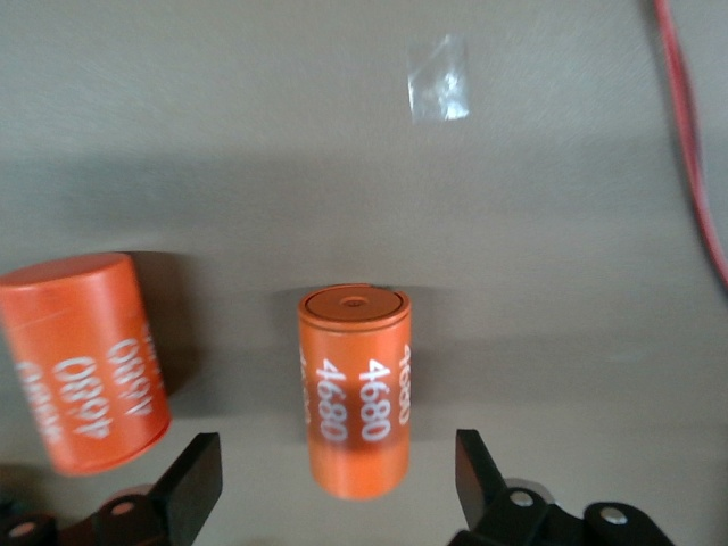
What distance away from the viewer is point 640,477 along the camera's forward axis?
0.758 ft

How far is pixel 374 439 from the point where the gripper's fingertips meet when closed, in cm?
1.7

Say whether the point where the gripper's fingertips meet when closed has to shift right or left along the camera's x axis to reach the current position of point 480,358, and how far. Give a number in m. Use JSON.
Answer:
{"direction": "right", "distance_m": 0.064}

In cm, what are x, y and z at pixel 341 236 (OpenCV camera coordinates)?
(-1.1, -1.8, 19.3)

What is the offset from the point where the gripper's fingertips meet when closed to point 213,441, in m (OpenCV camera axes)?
(-0.042, -0.007, -0.016)

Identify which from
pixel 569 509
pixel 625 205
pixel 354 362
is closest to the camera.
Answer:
pixel 354 362

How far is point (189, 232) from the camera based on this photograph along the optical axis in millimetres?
192

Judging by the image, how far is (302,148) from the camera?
0.594ft

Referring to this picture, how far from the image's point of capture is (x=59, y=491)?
23.4 centimetres

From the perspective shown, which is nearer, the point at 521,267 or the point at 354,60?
the point at 354,60

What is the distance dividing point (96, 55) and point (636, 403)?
286 mm

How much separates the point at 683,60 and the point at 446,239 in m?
0.114

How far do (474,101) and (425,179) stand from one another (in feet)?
0.117

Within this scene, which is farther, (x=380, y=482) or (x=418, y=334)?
(x=418, y=334)

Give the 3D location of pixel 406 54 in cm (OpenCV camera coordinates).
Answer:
(1.5, -8.7, 17.0)

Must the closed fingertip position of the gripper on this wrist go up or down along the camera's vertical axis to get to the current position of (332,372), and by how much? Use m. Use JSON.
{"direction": "up", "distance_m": 0.026}

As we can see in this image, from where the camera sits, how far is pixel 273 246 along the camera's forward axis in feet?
0.636

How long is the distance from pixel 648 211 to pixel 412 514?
0.192m

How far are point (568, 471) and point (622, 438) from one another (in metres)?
0.032

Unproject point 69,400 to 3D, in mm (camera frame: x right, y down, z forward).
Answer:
(-114, 47, 167)

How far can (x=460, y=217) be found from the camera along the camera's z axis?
0.190m

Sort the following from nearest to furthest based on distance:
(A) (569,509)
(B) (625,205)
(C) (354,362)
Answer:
(C) (354,362) < (B) (625,205) < (A) (569,509)

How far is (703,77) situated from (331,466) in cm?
21.5

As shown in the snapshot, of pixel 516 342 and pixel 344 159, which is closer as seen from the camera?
pixel 344 159

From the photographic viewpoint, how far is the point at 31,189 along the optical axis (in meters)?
0.186

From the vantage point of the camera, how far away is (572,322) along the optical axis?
20.5 cm

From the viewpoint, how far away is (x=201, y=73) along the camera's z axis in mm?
172
